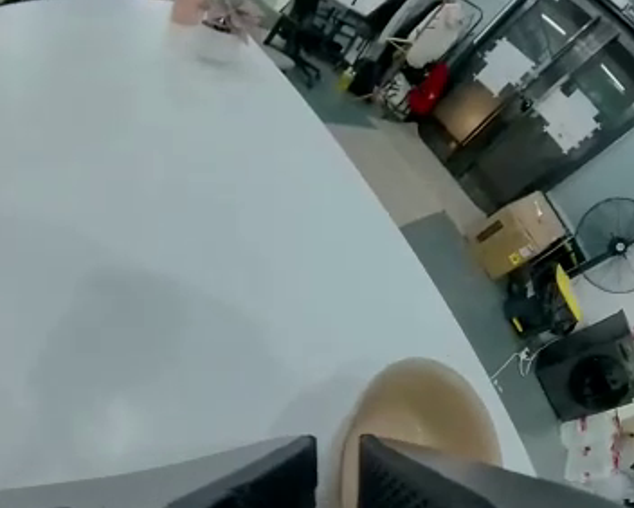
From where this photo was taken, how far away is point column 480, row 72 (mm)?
roughly 2886 millimeters

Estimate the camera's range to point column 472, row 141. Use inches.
roughly 124 inches

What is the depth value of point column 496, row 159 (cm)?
roughly 298 centimeters

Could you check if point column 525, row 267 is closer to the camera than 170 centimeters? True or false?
false

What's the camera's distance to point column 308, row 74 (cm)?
roughly 283 centimeters

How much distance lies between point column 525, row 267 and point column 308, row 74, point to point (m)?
roughly 3.17 meters

